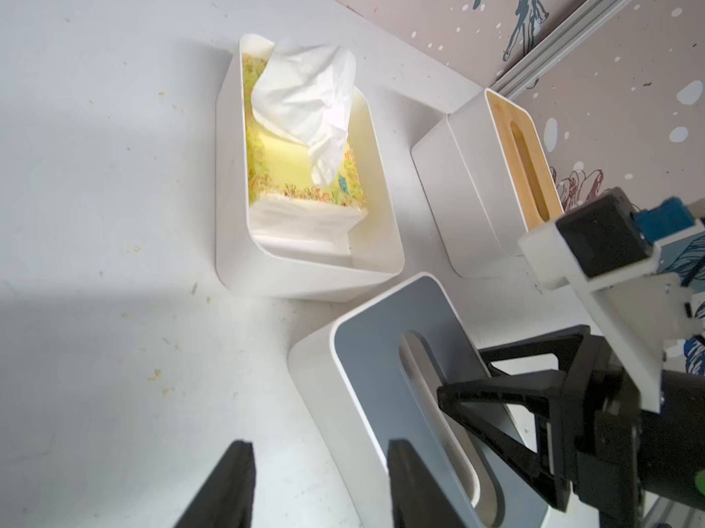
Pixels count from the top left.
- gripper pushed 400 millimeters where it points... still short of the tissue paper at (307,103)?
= Nope.
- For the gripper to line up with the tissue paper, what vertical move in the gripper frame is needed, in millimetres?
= 73 up
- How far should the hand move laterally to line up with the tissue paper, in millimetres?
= 13 left
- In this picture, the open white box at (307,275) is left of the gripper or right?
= left
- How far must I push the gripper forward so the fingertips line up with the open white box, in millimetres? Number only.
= 126
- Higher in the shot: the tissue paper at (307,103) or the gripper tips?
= The tissue paper at (307,103).
